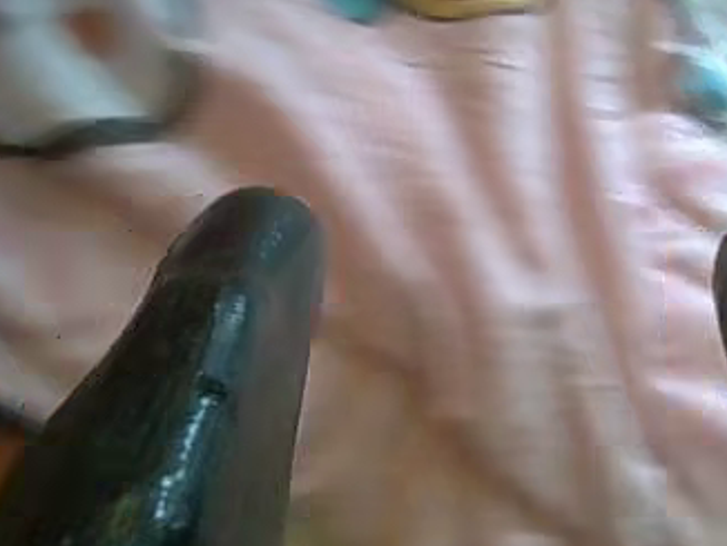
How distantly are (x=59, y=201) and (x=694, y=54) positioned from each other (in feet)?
1.01

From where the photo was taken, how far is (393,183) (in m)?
0.32

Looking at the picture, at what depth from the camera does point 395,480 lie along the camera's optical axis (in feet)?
0.97

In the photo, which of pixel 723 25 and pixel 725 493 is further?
pixel 723 25

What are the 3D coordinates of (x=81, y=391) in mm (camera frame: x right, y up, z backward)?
(-20, -8, -68)

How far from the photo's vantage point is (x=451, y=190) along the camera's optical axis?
329 mm

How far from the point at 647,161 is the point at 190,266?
13.45 inches

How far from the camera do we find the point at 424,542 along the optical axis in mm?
293

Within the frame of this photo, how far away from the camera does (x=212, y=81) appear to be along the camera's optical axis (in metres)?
0.33

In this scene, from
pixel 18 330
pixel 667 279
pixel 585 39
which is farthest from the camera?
pixel 585 39

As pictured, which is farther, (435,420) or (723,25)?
(723,25)

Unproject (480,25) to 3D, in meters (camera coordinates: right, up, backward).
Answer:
(0.051, 0.110, -0.385)

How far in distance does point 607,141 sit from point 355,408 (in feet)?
0.55

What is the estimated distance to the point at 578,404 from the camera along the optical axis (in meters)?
0.30

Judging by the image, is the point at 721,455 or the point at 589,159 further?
the point at 589,159

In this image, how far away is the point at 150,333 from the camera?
7.1 cm

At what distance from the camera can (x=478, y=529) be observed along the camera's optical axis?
0.956 ft

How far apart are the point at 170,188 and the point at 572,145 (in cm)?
16.4

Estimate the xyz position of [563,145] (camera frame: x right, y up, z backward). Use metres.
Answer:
(0.082, 0.053, -0.361)

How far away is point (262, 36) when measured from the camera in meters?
0.34

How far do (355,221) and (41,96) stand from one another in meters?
0.11

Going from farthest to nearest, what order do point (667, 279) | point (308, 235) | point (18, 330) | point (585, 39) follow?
point (585, 39) → point (667, 279) → point (18, 330) → point (308, 235)

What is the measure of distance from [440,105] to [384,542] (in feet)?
0.55
